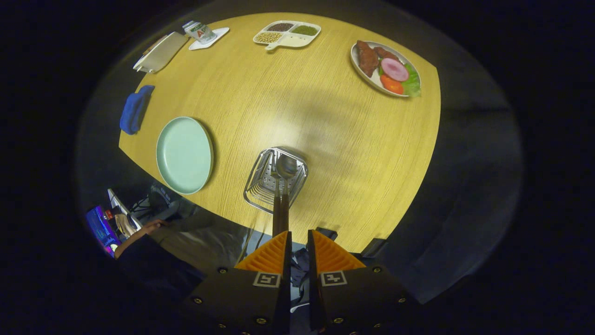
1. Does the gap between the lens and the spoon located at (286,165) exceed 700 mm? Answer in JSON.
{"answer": false}
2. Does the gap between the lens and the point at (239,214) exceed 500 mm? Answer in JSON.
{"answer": false}
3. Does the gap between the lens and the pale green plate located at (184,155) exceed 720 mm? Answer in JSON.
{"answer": false}
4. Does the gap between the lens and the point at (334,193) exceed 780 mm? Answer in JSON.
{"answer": false}
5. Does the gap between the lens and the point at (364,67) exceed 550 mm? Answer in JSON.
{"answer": false}
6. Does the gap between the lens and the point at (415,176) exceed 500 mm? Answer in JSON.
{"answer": false}
